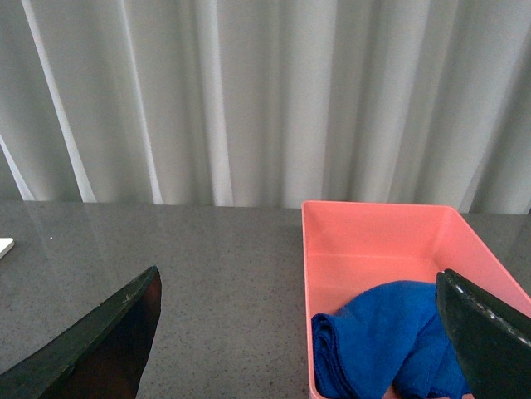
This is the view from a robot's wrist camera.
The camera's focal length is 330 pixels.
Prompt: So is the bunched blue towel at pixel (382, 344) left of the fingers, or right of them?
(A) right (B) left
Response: (A) right

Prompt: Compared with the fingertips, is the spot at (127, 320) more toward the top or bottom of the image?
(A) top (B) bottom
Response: (B) bottom

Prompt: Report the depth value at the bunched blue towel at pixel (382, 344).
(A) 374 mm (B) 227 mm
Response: (A) 374 mm

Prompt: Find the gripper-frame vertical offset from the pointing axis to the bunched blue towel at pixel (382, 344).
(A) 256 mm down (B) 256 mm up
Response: (A) 256 mm down

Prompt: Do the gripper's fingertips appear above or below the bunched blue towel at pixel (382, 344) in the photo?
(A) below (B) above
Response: (B) above

